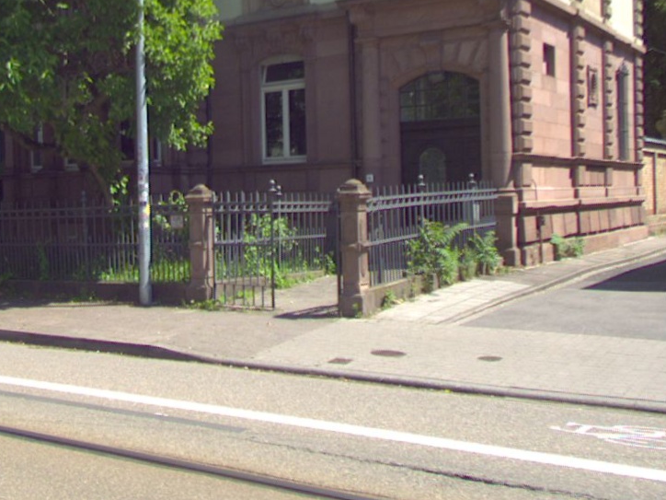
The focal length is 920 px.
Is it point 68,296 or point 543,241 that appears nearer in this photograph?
point 68,296

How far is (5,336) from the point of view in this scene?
10976 mm

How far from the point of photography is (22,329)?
11.3m

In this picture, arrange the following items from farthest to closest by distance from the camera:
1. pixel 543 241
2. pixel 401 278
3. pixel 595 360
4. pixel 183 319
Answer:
pixel 543 241 → pixel 401 278 → pixel 183 319 → pixel 595 360

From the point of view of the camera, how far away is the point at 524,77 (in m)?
17.0

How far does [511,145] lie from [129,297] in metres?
7.39

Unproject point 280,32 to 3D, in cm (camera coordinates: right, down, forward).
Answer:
(-111, -438, 1909)

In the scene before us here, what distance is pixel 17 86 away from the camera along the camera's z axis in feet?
40.8

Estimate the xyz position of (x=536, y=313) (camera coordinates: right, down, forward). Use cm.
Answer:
(228, 70, 1139)

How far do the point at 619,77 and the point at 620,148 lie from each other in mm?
1711

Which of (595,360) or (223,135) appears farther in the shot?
(223,135)

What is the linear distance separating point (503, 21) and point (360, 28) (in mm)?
2654

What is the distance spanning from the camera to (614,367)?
8.84 m

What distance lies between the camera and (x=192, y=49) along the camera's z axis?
44.9ft

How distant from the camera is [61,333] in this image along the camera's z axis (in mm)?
10953

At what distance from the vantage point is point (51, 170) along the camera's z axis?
65.0ft

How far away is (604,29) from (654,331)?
13.7 metres

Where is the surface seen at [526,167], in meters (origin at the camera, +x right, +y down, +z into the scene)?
(3.30, -1.44, 17.12)

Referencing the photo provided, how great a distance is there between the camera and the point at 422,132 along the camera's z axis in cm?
1802

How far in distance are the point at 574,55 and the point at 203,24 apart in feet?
30.2

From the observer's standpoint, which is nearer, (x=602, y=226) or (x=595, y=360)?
(x=595, y=360)

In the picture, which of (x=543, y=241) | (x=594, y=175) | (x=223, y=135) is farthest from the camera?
(x=594, y=175)

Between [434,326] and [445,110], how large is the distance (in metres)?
7.91
